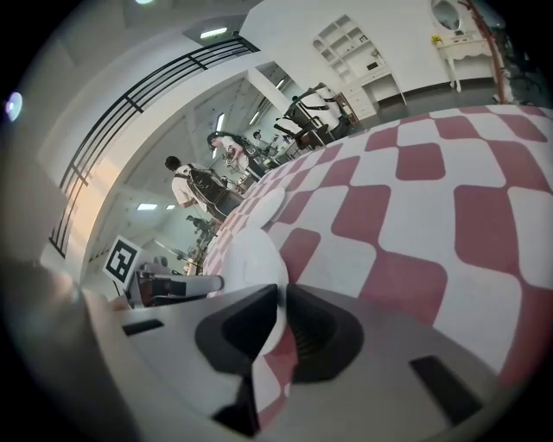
Q1. Find how much deeper pixel column 222, row 111 is than the held plate at column 250, row 256 in this image. [cm]
A1. Around 290.4 centimetres

Q2. Find how much deeper pixel column 191, row 124 is than pixel column 370, row 294 in this image. [cm]
A2. Around 213.5 centimetres

Q3. Find how much deeper pixel column 353, row 137 is than pixel column 387, row 161 in this image. [cm]
A3. Around 11.4 centimetres

Q4. How far away from the viewer does pixel column 378, row 204 sit? [cm]
A4. Around 13.6 centimetres

Q5. Depth estimate for pixel column 287, row 153, please. [cm]
A5. Around 252.9 centimetres

Q6. Next, the distance between pixel column 378, row 204 and the held plate at column 250, row 256. [cm]
A6. Around 17.1 centimetres

Q7. Could you work out the distance between pixel column 387, row 161 and pixel column 222, row 111? [cm]
A7. Around 474.5 centimetres

